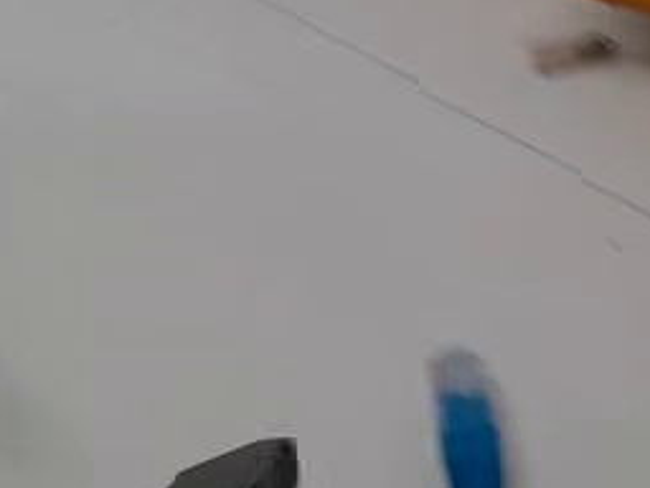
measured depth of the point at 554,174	27.1 cm
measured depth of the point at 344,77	30.8 cm
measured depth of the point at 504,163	27.4 cm
